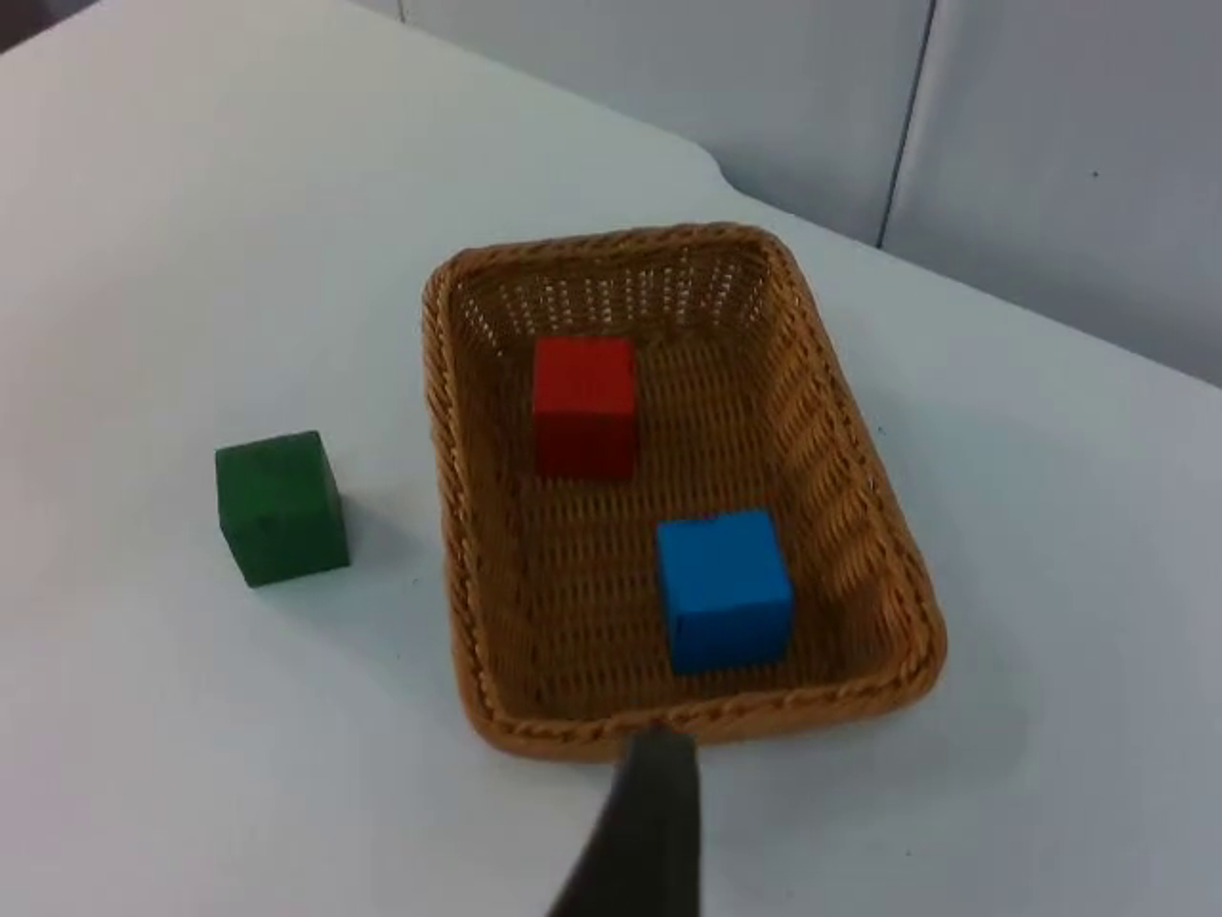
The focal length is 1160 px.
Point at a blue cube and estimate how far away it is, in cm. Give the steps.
Location: (728, 593)
Edges: (717, 517), (737, 666)
Apparent size = √((737 - 717)² + (666 - 517)²) = 150 px
True size ≈ 6.6 cm
Distance from the camera = focal length · true size / apparent size = 1160 · 6.6 / 150 = 51.0 cm
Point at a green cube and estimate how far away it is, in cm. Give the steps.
Location: (277, 497)
Edges: (265, 439), (294, 578)
Apparent size = √((294 - 265)² + (578 - 439)²) = 142 px
True size ≈ 6.7 cm
Distance from the camera = focal length · true size / apparent size = 1160 · 6.7 / 142 = 54.7 cm
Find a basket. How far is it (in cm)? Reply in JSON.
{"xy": [749, 421], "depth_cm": 61.0}
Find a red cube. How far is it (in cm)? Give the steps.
Location: (583, 373)
Edges: (584, 339), (584, 476)
Apparent size = 476 - 339 = 137 px
True size ≈ 6.8 cm
Distance from the camera = focal length · true size / apparent size = 1160 · 6.8 / 137 = 57.6 cm
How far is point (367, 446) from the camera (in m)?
0.61
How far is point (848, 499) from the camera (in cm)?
52.6
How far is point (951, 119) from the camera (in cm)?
65.7
